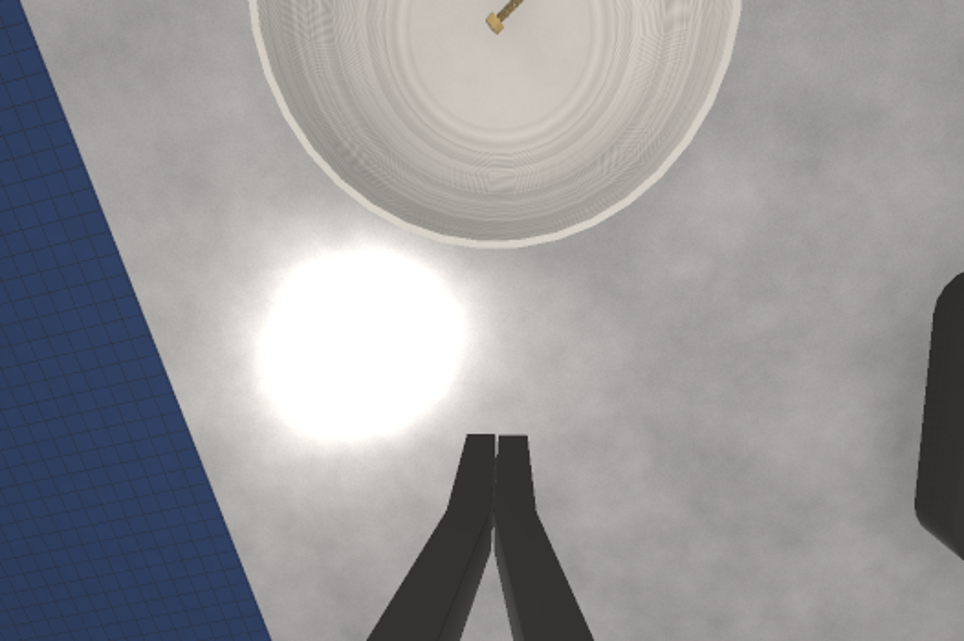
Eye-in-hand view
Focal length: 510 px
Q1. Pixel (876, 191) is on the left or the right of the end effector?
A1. Right.

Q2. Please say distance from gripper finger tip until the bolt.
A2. About 184 millimetres.

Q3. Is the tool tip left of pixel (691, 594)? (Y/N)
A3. Y.

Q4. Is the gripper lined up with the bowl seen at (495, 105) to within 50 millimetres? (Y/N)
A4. N.

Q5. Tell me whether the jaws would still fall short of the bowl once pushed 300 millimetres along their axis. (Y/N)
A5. N.

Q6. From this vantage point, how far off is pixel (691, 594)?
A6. About 282 millimetres.

